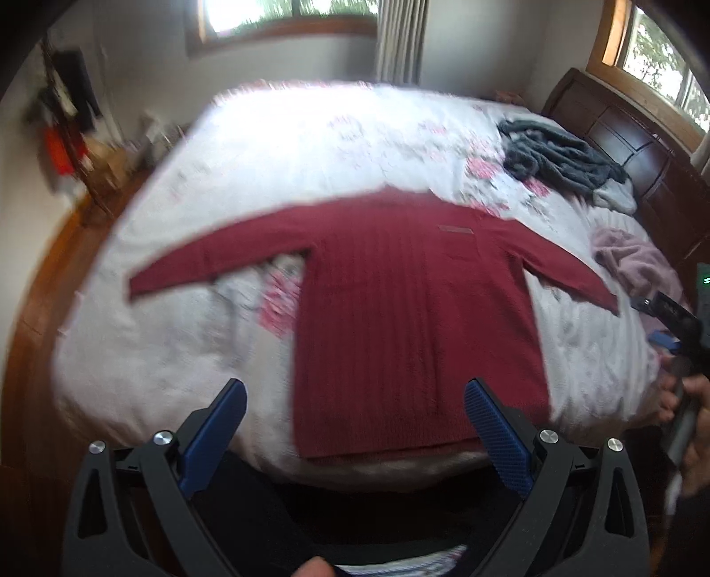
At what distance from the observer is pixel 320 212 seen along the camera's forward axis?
0.580 metres

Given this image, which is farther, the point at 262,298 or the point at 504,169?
the point at 504,169

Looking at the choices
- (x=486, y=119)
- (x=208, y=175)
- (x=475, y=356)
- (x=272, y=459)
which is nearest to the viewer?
(x=272, y=459)

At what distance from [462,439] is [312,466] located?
0.225 m

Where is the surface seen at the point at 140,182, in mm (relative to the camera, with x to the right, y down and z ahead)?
(-1506, -838, 1319)

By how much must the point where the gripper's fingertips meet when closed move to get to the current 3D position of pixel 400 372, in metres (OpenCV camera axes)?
(0.069, 0.072, 0.269)

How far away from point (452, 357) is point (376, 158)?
0.657m

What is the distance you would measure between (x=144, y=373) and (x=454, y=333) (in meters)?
0.545

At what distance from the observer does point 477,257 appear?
52.8 cm

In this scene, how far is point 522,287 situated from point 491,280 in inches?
2.99

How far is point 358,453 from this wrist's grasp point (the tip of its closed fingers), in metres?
0.275

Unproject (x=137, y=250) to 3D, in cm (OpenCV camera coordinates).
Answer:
(-54.1, -12.6, 50.7)

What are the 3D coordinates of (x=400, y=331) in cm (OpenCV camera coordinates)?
(7.2, 4.8, 43.5)

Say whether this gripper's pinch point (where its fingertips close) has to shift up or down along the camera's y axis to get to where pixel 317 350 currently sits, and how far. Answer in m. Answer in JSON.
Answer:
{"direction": "down", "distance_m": 0.039}

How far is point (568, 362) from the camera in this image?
1.366 feet

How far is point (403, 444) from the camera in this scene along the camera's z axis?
347 mm

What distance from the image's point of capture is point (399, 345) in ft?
1.388

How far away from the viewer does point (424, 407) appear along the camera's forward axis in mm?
373

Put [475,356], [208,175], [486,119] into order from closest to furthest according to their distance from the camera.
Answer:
[475,356] → [208,175] → [486,119]

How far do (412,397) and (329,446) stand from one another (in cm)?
14.0

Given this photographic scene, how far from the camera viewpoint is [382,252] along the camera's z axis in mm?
519

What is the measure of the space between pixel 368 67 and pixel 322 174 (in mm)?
1462

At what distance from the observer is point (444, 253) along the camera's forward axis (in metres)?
0.532

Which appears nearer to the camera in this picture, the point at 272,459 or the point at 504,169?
the point at 272,459

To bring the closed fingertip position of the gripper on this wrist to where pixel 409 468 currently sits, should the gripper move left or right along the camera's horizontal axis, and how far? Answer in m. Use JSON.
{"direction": "right", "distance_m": 0.082}

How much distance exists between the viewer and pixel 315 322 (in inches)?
17.04

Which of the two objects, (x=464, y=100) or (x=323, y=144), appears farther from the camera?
(x=464, y=100)
